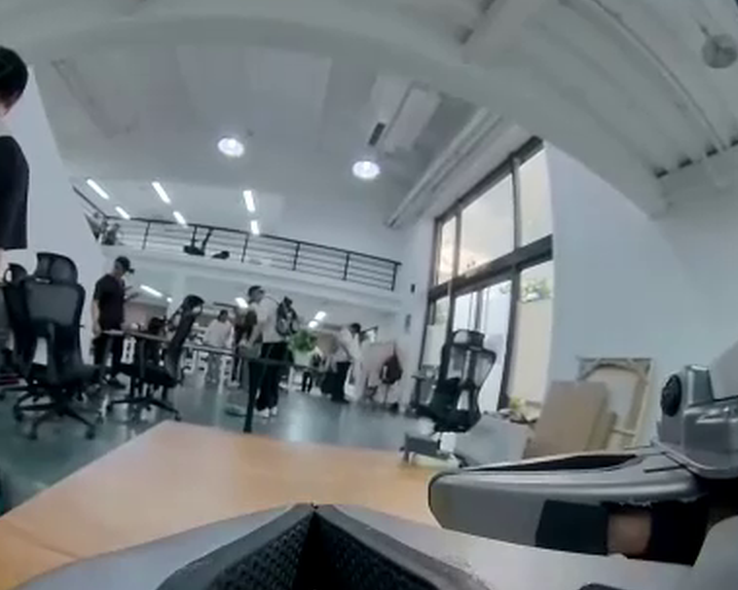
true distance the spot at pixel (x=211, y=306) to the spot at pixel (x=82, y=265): 2985 millimetres
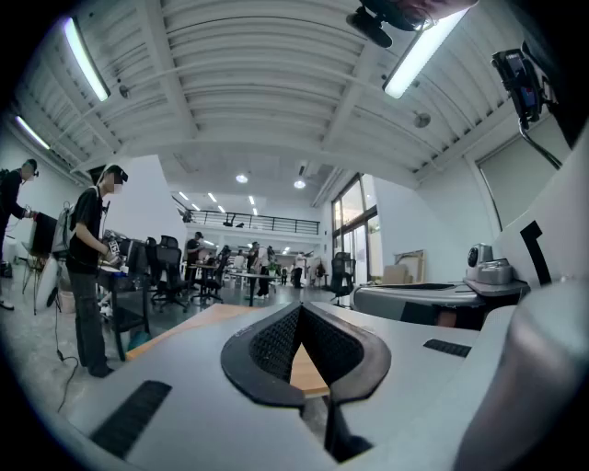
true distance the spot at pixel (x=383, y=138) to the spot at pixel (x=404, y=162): 746 millimetres
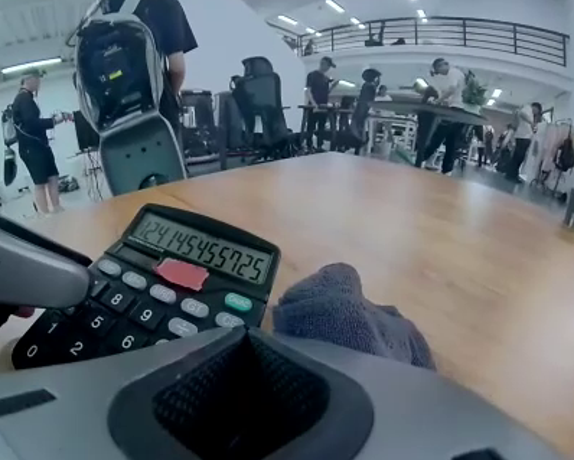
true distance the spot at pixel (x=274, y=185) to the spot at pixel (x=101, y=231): 322 millimetres
